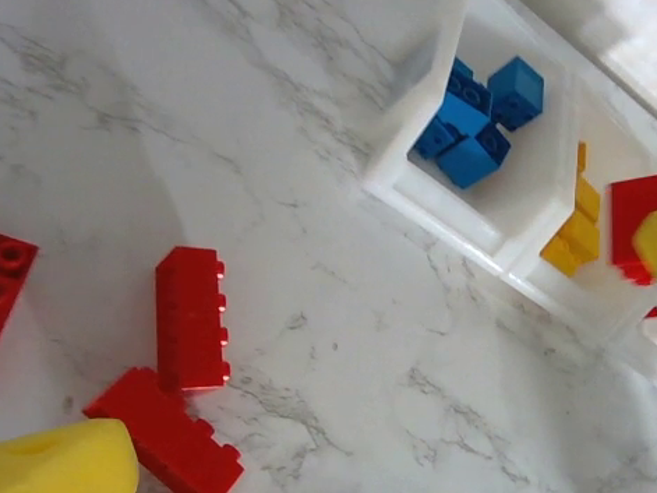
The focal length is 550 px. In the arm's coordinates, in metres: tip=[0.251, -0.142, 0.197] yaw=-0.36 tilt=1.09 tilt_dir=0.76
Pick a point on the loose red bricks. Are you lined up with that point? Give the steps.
Loose red bricks: pixel (193, 319)
Going straight down, the gripper lands at: (123, 483)
Error right in the picture ≈ 0.007 m
Error up in the picture ≈ 0.067 m
Picture right, in the arm's axes = (cos(yaw), sin(yaw)) = (cos(-0.36), sin(-0.36)) = (0.936, -0.352)
Picture up, in the arm's axes = (-sin(yaw), cos(yaw)) = (0.352, 0.936)
Move = error right · picture right + error up · picture up = 0.007 · (0.936, -0.352) + 0.067 · (0.352, 0.936) = (0.030, 0.060) m
New position = tip + move = (0.251, -0.142) + (0.030, 0.060) = (0.281, -0.082) m
Length of the move = √(0.030² + 0.060²) = 0.067 m
Lined up (within 0.02 m)? 0.067 ≥ 0.02, so no
